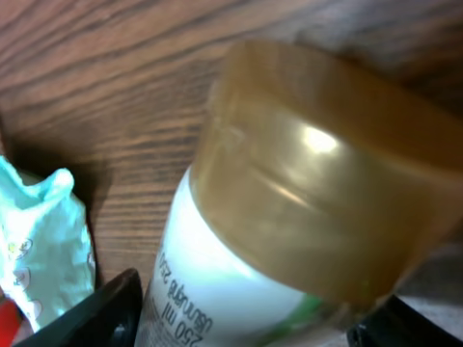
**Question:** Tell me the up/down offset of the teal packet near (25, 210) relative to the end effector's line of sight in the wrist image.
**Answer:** up: 0.7 cm

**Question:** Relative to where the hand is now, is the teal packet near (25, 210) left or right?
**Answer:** left

